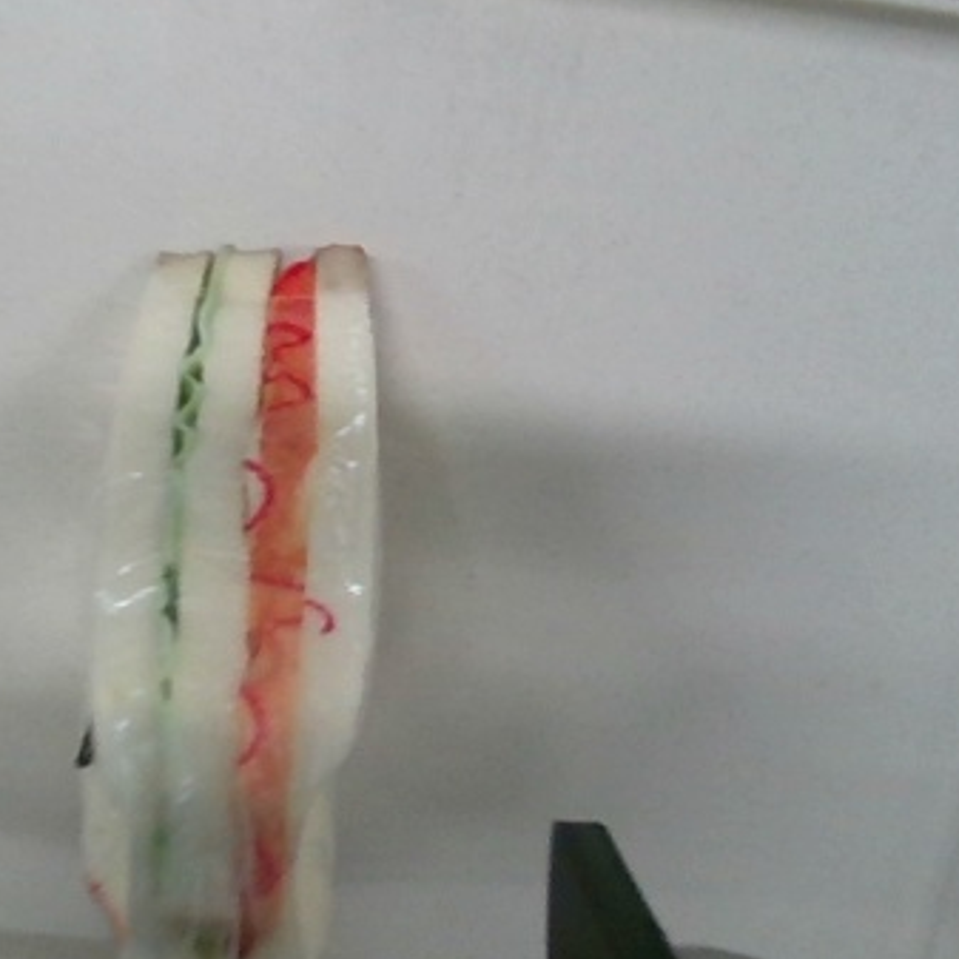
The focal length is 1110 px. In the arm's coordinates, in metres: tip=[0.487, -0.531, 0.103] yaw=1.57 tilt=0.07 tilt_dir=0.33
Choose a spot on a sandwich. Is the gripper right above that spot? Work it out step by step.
Sandwich: pixel (231, 673)
Spot straight below the gripper: (250, 769)
Gap right in the picture: about -0.002 m
Gap up in the picture: about 0.016 m
Picture right, in the arm's axes = (cos(yaw), sin(yaw)) = (cos(1.57), sin(1.57)) = (0.001, 1.000)
Picture up, in the arm's axes = (-sin(yaw), cos(yaw)) = (-1.000, 0.001)
Move = gap right * picture right + gap up * picture up = -0.002 * (0.001, 1.000) + 0.016 * (-1.000, 0.001) = (-0.016, -0.002) m
Target = tip + move = (0.487, -0.531) + (-0.016, -0.002) = (0.471, -0.533) m
Length of the move = sqrt((-0.016)^2 + (-0.002)^2) = 0.016 m
Lined up (within 0.02 m)? 0.016 < 0.02, so yes
